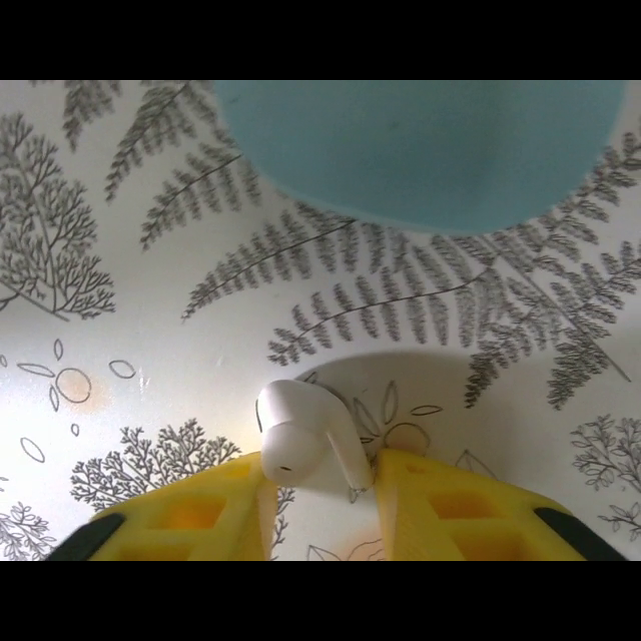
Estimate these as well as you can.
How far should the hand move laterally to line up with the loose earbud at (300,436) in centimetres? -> left 0.6
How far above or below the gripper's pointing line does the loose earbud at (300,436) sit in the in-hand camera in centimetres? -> up 1.6
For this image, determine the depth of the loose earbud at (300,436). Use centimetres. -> 8.0
